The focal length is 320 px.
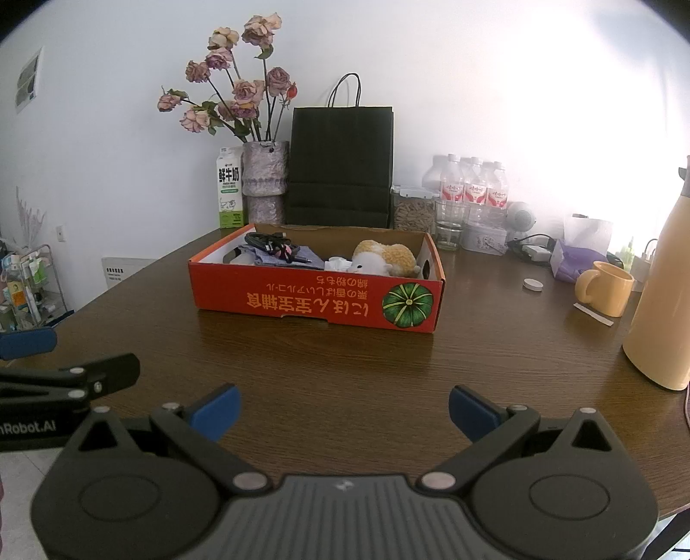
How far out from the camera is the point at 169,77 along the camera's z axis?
0.755 metres

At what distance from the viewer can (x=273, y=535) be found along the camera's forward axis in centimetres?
4.1

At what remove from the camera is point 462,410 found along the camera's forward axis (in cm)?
11.8

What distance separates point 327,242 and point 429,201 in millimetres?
303

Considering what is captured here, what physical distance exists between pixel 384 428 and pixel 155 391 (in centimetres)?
22.9

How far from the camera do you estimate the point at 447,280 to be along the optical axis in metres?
0.558

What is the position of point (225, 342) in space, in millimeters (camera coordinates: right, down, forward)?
(-144, 38, 364)

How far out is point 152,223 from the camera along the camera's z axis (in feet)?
3.362

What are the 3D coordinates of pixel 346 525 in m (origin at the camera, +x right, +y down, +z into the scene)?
(0.000, 0.035, 0.044)

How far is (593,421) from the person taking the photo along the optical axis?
0.067 metres

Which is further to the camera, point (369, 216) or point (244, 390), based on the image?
point (369, 216)

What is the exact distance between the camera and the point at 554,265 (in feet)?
2.058

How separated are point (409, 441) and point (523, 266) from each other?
0.581 meters

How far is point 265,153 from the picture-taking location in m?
0.731

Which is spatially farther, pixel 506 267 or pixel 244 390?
pixel 506 267

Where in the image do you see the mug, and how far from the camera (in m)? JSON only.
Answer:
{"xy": [606, 287], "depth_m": 0.443}

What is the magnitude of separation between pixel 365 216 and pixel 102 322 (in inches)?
24.30

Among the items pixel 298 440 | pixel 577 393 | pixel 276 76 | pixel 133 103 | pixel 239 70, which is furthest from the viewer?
pixel 133 103
